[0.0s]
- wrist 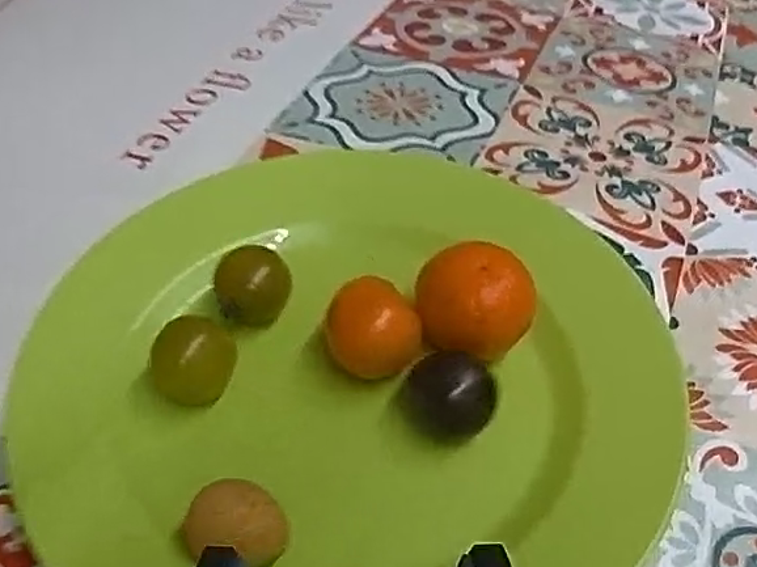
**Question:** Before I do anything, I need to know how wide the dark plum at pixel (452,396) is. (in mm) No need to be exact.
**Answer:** 28 millimeters

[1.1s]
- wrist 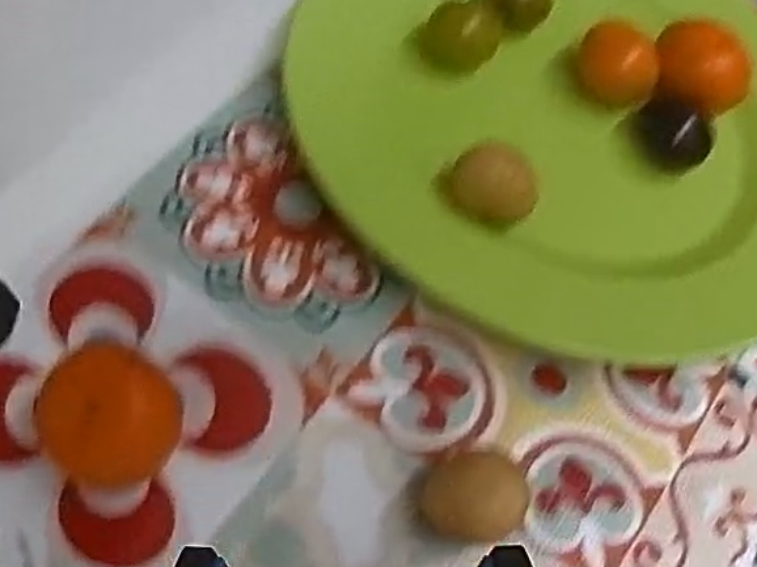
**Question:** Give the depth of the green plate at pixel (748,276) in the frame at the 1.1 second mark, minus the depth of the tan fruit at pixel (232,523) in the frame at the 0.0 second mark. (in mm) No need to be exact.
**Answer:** 37 millimeters

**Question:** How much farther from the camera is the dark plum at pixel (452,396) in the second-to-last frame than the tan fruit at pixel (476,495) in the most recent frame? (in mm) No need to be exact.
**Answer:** 35 millimeters

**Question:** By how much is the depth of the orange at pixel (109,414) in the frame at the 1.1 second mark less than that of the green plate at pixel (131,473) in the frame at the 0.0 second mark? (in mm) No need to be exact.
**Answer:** 43 millimeters

